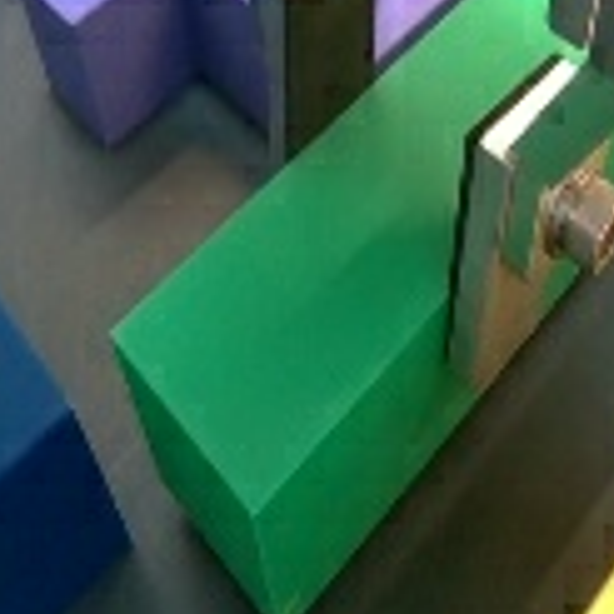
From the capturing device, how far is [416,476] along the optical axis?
0.527ft

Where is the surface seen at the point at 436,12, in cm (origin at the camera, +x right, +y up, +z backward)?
(3.1, 5.3, -19.2)

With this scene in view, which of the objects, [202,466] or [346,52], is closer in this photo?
[202,466]

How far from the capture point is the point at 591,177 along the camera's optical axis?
108 millimetres

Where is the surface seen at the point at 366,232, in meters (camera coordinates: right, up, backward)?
(0.010, 0.009, -0.135)

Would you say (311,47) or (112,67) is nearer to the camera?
(311,47)

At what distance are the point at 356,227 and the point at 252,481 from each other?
40 mm

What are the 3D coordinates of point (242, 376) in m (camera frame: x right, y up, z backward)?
(-0.010, -0.008, -0.123)

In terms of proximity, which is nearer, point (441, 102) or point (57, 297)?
point (441, 102)

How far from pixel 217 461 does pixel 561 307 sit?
0.094 meters

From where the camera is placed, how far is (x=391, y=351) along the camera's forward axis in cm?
12.3

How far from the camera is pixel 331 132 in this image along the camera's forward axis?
146 millimetres

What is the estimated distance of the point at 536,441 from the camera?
0.534 feet

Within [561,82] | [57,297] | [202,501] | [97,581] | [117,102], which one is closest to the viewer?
[561,82]

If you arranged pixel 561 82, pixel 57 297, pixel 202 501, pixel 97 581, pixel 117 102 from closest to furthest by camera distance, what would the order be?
pixel 561 82, pixel 202 501, pixel 97 581, pixel 57 297, pixel 117 102

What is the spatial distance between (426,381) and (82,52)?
0.384 ft

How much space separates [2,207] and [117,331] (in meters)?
0.099

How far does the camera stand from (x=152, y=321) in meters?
0.130

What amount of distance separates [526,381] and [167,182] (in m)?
0.102

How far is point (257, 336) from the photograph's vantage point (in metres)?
0.126

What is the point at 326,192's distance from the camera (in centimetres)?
14.0

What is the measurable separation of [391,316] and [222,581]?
2.26 inches

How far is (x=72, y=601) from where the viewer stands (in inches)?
6.03
